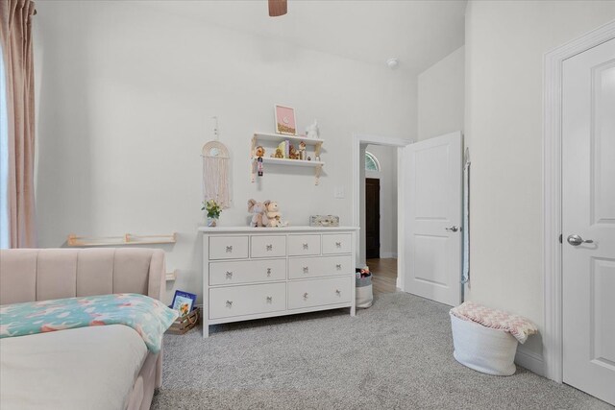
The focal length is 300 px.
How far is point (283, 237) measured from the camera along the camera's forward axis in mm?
2658

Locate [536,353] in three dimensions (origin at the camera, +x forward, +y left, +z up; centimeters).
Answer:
(188, -144, -93)

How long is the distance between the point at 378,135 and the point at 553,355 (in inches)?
104

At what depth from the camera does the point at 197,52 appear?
9.53ft

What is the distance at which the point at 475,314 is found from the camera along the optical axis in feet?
6.42

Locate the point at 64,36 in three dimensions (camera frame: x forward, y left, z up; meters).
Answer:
(2.52, 2.05, 1.42)

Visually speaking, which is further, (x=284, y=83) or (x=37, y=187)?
(x=284, y=83)

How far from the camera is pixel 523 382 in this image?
5.78ft

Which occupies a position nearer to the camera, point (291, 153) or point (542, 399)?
point (542, 399)

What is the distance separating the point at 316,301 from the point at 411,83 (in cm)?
302

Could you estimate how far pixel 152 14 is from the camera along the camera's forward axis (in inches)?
109

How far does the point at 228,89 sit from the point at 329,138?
1.19 m

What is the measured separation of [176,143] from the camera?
2812mm

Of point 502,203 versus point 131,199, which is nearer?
point 502,203

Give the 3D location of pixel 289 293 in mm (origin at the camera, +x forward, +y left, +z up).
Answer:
(2660, 158, -786)

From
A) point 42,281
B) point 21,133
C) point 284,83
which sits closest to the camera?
point 42,281

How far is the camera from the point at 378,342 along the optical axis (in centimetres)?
230

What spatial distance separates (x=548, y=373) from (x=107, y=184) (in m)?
3.51

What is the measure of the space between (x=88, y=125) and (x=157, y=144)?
545 millimetres

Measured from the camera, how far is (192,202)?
285 centimetres

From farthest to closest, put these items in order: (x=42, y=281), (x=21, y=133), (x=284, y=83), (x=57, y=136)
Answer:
(x=284, y=83) > (x=57, y=136) > (x=21, y=133) > (x=42, y=281)

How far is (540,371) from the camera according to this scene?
185cm

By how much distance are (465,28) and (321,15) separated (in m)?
1.36
